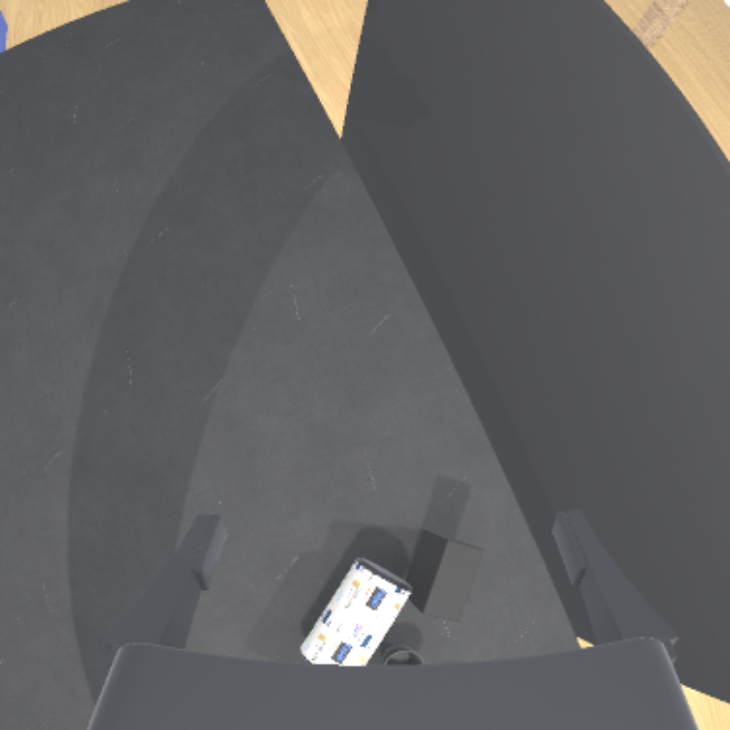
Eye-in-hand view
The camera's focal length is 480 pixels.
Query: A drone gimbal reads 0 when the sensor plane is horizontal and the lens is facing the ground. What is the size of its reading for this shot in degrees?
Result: 15 deg
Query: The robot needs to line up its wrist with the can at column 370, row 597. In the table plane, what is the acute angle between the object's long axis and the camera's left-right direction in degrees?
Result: 58 deg
